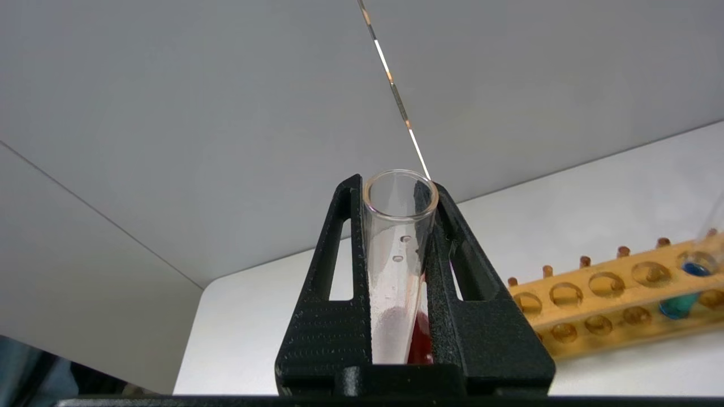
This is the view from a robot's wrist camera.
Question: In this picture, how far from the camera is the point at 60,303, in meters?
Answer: ~0.640 m

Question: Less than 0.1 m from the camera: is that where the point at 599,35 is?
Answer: no

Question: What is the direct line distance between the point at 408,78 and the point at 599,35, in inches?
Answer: ~7.2 in

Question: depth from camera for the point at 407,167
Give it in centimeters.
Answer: ~44.7 cm

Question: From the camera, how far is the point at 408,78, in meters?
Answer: ~0.367 m

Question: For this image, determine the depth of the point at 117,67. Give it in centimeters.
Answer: ~35.0 cm

